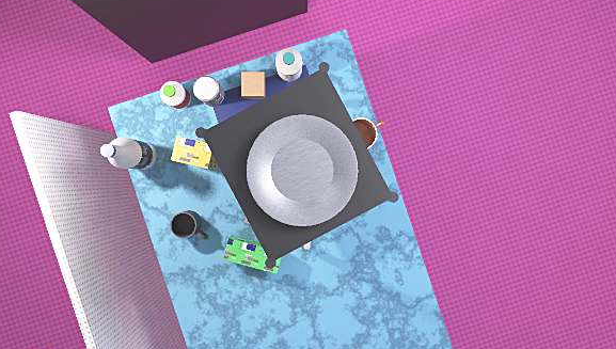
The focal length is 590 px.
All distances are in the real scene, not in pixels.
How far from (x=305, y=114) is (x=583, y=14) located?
2058mm

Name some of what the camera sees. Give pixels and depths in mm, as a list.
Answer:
- bottle [175,95]: 1504 mm
- box [253,85]: 1563 mm

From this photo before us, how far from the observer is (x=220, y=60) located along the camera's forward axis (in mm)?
2563

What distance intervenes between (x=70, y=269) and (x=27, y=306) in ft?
4.478

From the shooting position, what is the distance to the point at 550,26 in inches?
101.85

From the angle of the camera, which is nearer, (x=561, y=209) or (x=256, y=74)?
(x=256, y=74)

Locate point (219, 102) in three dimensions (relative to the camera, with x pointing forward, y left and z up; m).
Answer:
(1.600, 0.242, 0.195)

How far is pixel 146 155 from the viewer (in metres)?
1.518

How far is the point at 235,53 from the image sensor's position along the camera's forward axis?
2.564 metres

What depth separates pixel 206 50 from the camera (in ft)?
8.406

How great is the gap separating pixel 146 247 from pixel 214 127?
3.767ft

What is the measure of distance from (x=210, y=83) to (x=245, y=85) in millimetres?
101

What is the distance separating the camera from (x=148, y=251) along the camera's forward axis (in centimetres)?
206.7

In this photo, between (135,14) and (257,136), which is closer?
(257,136)

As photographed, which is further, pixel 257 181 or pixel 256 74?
pixel 256 74

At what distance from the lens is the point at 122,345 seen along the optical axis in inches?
61.11

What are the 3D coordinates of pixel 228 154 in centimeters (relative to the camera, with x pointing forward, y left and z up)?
(103.6, 14.0, 3.6)

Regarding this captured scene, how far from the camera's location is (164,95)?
4.935 ft
